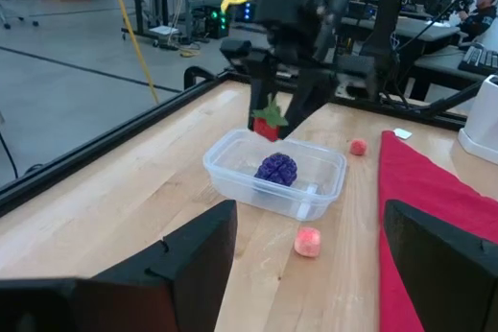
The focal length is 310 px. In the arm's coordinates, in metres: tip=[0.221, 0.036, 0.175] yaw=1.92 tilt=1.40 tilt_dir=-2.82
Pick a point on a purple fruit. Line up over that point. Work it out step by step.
Purple fruit: pixel (277, 167)
Going straight down, the gripper lands: below the image
Gap right in the image ≈ -0.001 m
Gap up in the image ≈ 0.259 m
Image right, in the arm's axes = (cos(yaw), sin(yaw)) = (cos(1.92), sin(1.92)) = (-0.342, 0.940)
Image up, in the arm's axes = (-sin(yaw), cos(yaw)) = (-0.940, -0.342)
Move = gap right × image right + gap up × image up = -0.001 × (-0.342, 0.940) + 0.259 × (-0.940, -0.342) = (-0.243, -0.090) m
Target = tip + move = (0.221, 0.036) + (-0.243, -0.090) = (-0.022, -0.054) m
Length of the move = √((-0.243)² + (-0.090)²) = 0.259 m
Already lined up (within 0.02 m)? 0.259 ≥ 0.02, so no
